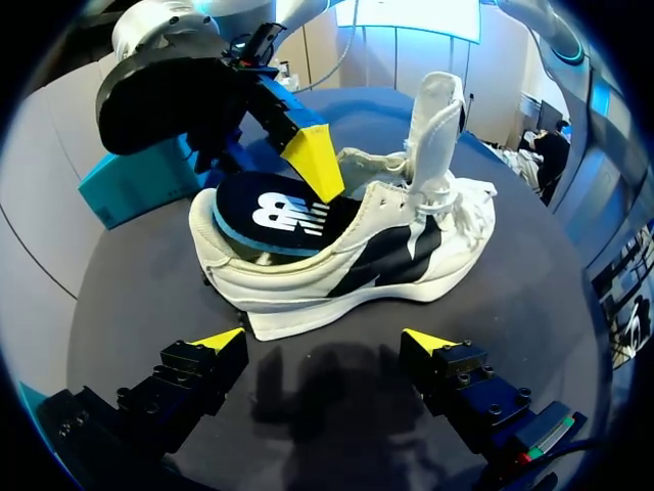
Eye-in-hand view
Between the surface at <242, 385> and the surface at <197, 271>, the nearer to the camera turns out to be the surface at <242, 385>.
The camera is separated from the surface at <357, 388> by 145 millimetres.
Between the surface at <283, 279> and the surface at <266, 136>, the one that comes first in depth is the surface at <283, 279>.
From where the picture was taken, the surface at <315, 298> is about 139 millimetres away.
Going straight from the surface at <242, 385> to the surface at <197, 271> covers 143 millimetres.
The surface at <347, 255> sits 122 millimetres from the camera.
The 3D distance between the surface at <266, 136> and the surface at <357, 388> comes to 499 millimetres.
